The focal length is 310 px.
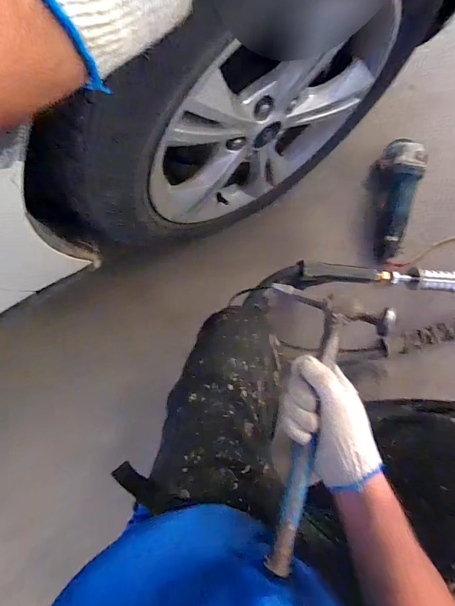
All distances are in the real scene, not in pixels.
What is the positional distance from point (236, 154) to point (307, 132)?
0.658 ft

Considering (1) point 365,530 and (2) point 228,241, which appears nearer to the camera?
(1) point 365,530

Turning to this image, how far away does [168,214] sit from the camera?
540mm

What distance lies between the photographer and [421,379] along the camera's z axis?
730mm

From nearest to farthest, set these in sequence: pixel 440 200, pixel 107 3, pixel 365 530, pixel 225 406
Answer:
pixel 107 3 < pixel 365 530 < pixel 225 406 < pixel 440 200

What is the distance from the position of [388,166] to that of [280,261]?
319 millimetres

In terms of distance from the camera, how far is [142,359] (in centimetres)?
91.9

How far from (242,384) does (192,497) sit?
0.568ft

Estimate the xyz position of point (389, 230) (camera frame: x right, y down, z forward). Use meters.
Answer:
(0.366, -0.163, 0.703)

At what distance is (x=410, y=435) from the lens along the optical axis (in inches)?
14.53

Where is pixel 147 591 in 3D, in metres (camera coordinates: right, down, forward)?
(-0.066, 0.238, 0.256)

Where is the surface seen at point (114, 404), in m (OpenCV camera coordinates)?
(-0.318, 0.283, 0.871)

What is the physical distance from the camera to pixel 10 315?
66.1cm

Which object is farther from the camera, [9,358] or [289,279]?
[9,358]

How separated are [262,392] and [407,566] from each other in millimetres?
264

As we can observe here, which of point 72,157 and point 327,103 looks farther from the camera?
point 327,103

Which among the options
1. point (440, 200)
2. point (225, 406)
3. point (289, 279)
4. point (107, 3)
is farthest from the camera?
point (440, 200)

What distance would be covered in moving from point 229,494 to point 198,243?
0.608 metres

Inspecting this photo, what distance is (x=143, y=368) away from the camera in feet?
3.010

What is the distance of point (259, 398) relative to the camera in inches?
19.78

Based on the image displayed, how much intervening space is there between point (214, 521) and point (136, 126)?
1.434 ft

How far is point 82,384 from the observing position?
823 millimetres

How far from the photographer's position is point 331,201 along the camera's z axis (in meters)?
0.751
